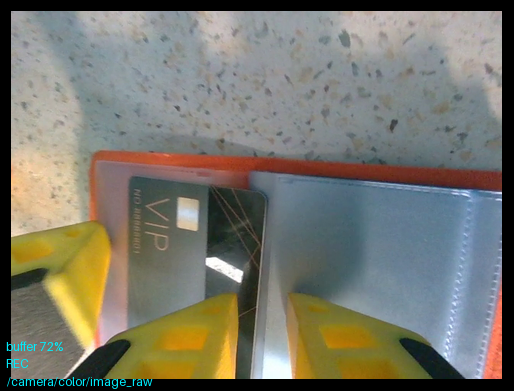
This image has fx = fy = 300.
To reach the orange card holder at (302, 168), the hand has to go right.
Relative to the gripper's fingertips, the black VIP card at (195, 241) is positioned 0.02 m to the left, 0.01 m up and 0.02 m forward.
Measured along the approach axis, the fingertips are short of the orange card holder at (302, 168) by 0.02 m.
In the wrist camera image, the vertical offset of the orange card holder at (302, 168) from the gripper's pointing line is 0.04 m up.
